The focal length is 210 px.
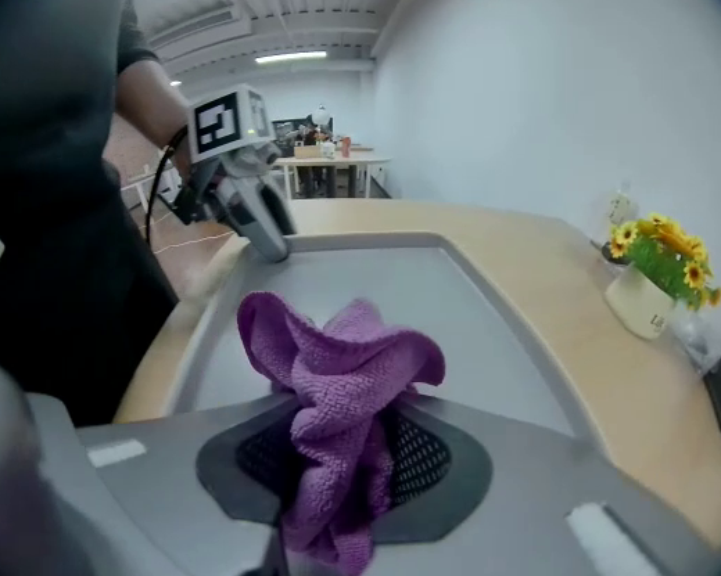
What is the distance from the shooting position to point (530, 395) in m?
0.12

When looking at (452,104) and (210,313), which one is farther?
(452,104)

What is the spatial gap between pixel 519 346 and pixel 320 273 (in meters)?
0.20

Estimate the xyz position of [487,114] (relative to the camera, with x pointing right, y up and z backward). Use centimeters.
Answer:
(70.3, 94.0, -84.5)

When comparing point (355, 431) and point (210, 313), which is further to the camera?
point (210, 313)

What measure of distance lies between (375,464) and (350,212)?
1.314ft

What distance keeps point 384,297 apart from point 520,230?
439 mm

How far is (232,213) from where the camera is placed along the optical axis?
0.634 feet

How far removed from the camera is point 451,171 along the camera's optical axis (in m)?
1.32

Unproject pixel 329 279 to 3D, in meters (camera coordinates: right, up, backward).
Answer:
(-0.032, 0.009, -0.212)

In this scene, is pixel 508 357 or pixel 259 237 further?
pixel 259 237

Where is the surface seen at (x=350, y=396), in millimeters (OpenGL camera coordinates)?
(-4, -43, -77)

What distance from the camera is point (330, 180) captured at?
1505mm

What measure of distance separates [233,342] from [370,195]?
3215 mm

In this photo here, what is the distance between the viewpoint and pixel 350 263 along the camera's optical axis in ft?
0.77

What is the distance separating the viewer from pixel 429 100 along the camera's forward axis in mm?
1376

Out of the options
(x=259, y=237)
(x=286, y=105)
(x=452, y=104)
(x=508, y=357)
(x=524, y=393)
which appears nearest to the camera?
(x=524, y=393)

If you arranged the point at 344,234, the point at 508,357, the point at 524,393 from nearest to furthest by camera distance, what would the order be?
1. the point at 524,393
2. the point at 508,357
3. the point at 344,234

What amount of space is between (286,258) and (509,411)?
0.25 m

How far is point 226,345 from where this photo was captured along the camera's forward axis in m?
0.14

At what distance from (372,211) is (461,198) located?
1.15m

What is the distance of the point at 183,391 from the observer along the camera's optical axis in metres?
0.10

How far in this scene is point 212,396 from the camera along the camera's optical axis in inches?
4.32
